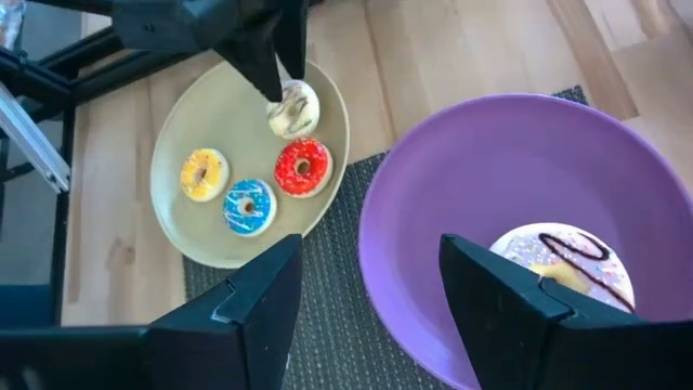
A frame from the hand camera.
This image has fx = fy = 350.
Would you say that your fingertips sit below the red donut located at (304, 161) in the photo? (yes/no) Yes.
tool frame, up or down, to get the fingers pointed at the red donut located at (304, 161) It's down in the gripper's frame.
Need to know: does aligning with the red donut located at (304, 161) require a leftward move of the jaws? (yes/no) Yes.
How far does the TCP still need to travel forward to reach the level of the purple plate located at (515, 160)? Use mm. Roughly 149mm.
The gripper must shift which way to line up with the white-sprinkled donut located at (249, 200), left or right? My answer: left.
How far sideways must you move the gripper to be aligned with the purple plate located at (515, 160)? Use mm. Should be 111mm to the right.
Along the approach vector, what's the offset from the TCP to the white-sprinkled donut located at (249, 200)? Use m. 0.180m along the approach axis.
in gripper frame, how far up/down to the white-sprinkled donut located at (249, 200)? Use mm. The gripper should go 53mm down.
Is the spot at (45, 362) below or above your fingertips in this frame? The spot at (45, 362) appears below the fingertips in the frame.
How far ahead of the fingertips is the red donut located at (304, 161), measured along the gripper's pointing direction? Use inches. I'd say 7.3in.
